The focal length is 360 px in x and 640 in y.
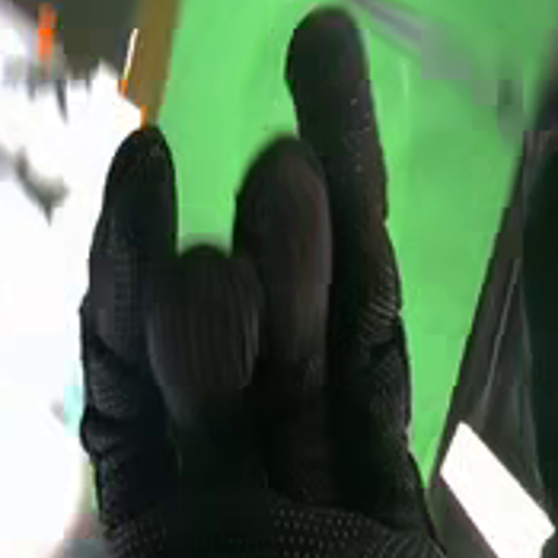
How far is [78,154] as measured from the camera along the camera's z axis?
11.21 inches

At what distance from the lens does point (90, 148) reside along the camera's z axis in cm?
30.2

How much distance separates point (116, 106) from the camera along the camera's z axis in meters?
0.33

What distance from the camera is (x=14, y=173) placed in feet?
0.72

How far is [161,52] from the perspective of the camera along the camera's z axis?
423 millimetres

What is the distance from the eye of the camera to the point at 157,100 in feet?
1.43
